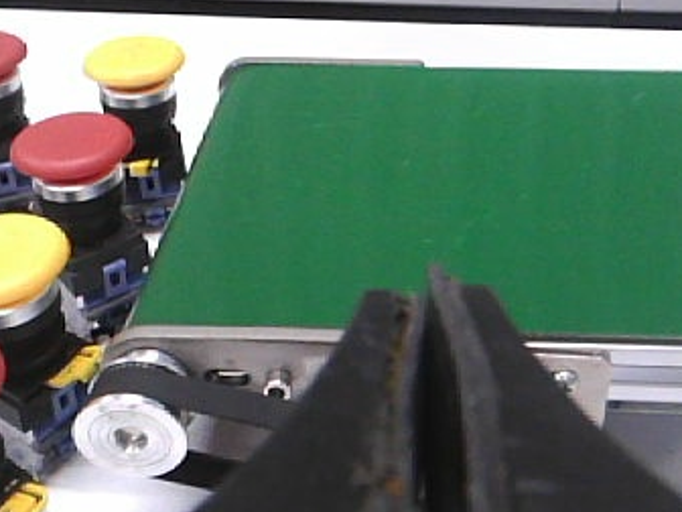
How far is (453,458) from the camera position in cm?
10.3

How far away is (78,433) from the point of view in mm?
262

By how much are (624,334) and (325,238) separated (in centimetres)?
9.1

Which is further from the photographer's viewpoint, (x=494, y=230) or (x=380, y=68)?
(x=380, y=68)

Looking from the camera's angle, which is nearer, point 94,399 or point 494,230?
point 94,399

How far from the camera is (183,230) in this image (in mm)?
306

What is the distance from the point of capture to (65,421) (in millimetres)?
326

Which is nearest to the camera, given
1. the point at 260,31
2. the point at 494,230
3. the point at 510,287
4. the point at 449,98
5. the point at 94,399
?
the point at 94,399

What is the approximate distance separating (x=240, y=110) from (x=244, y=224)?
0.222 ft

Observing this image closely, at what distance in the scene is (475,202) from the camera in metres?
0.312

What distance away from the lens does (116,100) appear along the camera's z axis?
0.384m

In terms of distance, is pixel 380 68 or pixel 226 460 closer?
pixel 226 460

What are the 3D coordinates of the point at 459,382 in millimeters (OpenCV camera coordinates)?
(11, 12, 97)

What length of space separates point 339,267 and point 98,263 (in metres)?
0.105

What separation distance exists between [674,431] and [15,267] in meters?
0.190

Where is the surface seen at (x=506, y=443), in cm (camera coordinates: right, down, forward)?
(1.3, 1.5, 8.2)

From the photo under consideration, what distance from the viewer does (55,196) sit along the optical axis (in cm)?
33.7

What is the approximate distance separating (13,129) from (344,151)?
0.150m

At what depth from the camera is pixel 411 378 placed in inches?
4.06

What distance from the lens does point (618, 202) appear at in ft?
1.013

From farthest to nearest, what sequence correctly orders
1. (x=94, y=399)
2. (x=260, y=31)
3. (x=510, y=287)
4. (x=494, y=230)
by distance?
(x=260, y=31)
(x=494, y=230)
(x=510, y=287)
(x=94, y=399)

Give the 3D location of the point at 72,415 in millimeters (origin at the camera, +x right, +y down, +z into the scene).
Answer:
(-82, 48, 326)
